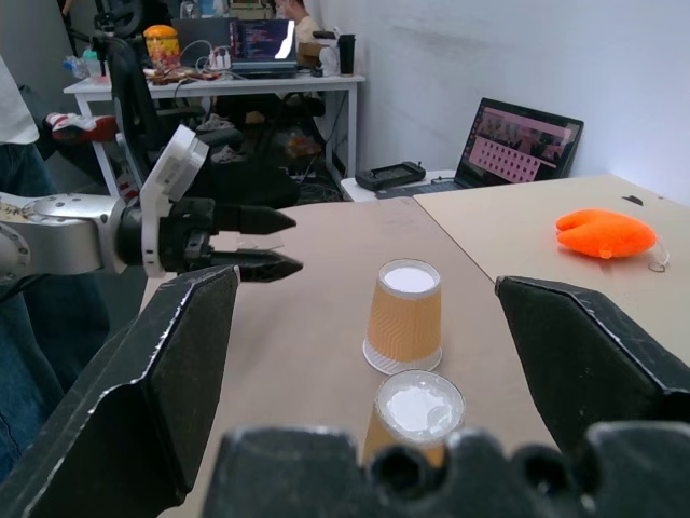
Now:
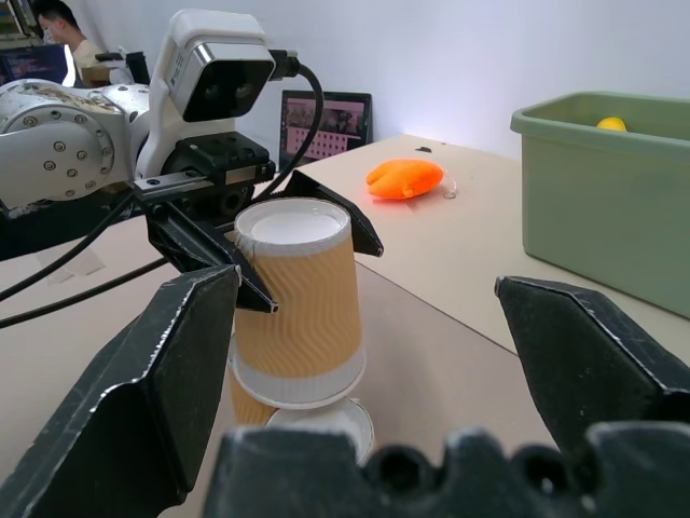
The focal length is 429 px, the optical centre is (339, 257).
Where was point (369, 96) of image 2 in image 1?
[580, 124]
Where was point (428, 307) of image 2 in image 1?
hidden
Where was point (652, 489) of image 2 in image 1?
on the gripper
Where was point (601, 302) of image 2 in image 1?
on the gripper
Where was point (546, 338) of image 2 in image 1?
on the gripper
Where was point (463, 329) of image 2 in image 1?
hidden
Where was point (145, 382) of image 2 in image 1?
on the gripper
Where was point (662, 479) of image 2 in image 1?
on the gripper
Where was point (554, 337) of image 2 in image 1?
on the gripper
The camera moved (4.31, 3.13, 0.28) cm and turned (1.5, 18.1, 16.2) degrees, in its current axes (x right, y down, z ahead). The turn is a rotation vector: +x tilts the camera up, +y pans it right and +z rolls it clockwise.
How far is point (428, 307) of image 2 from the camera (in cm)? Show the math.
In image 1: hidden, so can't triangulate
Depth ≈ 40.5 cm
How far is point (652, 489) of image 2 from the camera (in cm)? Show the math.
In image 1: it moves with the camera, so can't triangulate
Depth ≈ 4.6 cm
